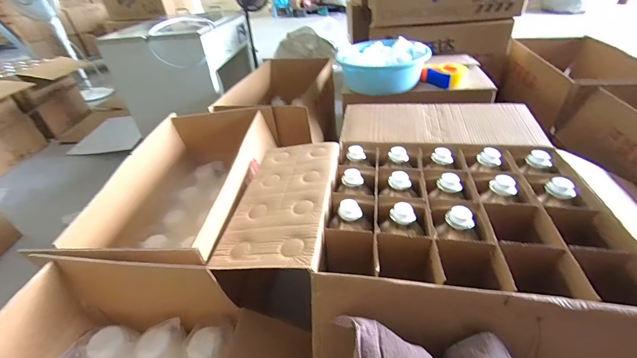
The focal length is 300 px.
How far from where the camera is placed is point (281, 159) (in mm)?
894

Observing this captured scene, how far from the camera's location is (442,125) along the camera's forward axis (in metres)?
0.95

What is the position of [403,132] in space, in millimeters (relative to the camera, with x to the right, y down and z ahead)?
(268, -145, 932)

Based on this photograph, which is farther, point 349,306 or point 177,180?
point 177,180

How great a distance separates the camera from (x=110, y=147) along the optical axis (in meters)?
1.63

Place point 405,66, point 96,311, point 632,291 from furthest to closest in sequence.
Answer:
point 405,66 → point 96,311 → point 632,291

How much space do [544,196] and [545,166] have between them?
0.15 metres

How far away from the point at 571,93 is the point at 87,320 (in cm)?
176.2

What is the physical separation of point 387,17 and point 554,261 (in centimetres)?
113.7

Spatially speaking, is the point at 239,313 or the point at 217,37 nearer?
the point at 239,313

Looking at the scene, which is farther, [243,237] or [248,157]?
[248,157]

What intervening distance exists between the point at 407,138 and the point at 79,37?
7.881 feet

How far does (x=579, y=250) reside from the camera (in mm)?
569

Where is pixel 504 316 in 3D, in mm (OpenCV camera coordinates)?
(320, 237, 508)

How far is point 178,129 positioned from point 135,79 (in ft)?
1.32

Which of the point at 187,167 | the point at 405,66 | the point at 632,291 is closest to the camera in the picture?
the point at 632,291

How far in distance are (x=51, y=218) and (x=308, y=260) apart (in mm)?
1470

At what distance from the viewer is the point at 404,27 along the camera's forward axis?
1.32m

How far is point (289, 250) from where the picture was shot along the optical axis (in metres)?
0.61

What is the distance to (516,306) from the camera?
49.3 cm

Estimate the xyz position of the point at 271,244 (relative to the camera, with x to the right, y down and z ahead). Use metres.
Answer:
(-0.102, 0.142, 0.638)

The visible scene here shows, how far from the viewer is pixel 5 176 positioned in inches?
58.07

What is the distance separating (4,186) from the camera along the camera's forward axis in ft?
4.62
